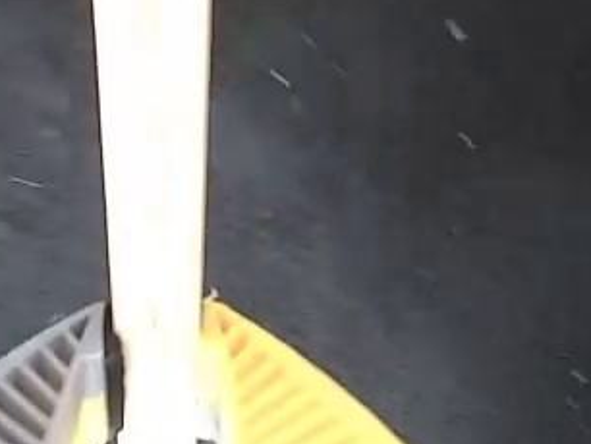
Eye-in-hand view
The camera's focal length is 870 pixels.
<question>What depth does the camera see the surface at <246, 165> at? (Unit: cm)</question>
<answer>16.6 centimetres</answer>
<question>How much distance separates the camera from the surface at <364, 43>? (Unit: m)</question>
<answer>0.156 metres</answer>
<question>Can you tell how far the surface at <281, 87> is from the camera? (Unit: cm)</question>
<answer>16.0 centimetres</answer>
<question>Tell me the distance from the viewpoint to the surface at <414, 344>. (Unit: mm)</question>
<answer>181 millimetres</answer>
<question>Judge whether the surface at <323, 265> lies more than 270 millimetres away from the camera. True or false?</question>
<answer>false</answer>
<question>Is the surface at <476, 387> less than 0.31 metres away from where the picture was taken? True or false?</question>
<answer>true</answer>
